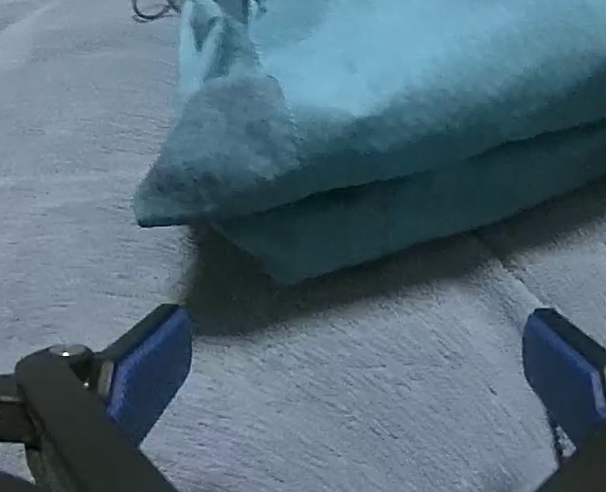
what depth is the spot at <135, 76> at
(Unit: inches) Leave out the unit. 14.4
Compared with the spot at <529, 209>, is the spot at <220, 469> farther from the camera? Yes or no? no
Depth of the spot at <61, 382> from the viewer? (Unit: inches) Leave out the unit. 3.8
Please report the distance between the lens and the spot at <342, 466>. (Unit: inches) Leave out the unit. 7.8
